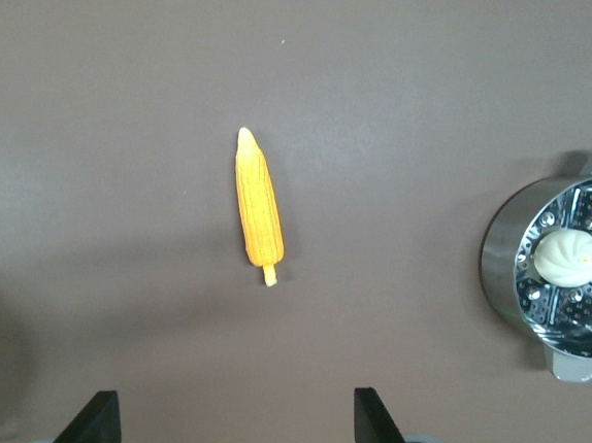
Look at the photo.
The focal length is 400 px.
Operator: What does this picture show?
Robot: A toy ear of corn lies on a plain grey-brown surface, with a round metallic object partly in view at the right and dark gripper fingertips at the bottom edge.
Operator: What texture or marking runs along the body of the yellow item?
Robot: Lengthwise rows of kernels
Operator: whats the distance gripper tips -> the corn near x=259, y=206
(Unit: metres) Digits only.
Robot: 0.373
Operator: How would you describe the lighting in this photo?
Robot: The lighting is soft and somewhat dim, with blurry shadows on the surface.
